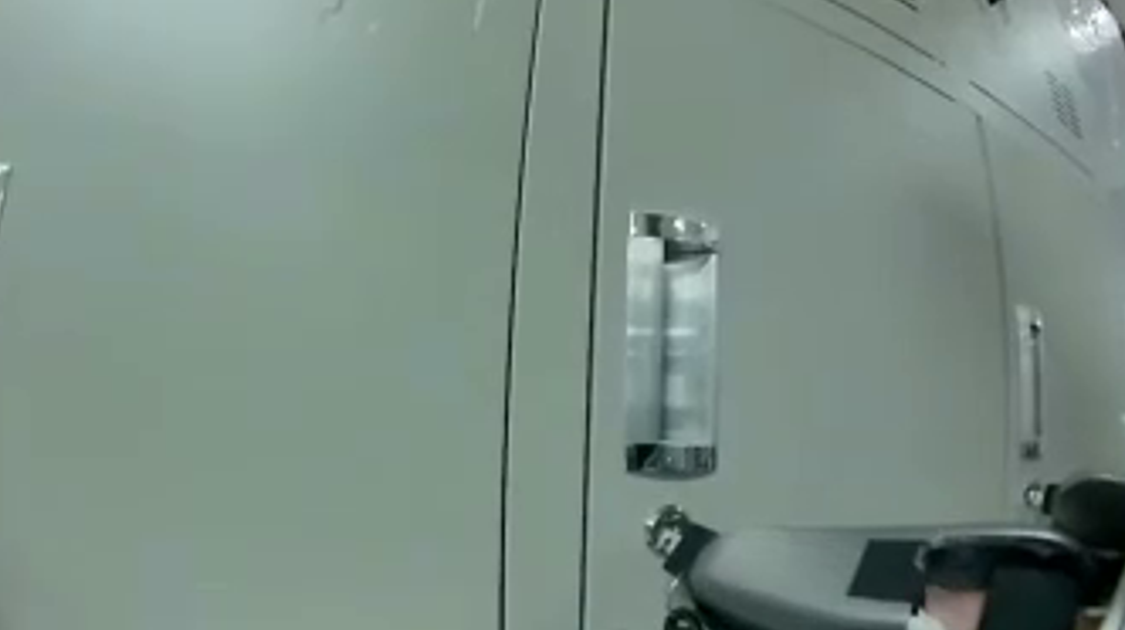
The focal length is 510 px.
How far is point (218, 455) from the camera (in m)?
0.146
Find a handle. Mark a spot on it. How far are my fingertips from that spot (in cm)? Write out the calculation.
Where the fingertips would meet: at (657, 618), depth ≈ 11.0 cm
Handle: at (672, 343), depth ≈ 21.0 cm
Ahead = object depth - fingertip depth = 21.0 - 11.0 = 10.0 cm
Right of the fingertips ≈ 1.3 cm
Down from the fingertips ≈ -7.0 cm
Straight-line distance = √(ahead² + right² + down²) = √(10.0² + 1.3² + (-7.0)²) = 12.3 cm
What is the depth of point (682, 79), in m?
0.221
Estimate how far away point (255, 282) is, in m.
0.153
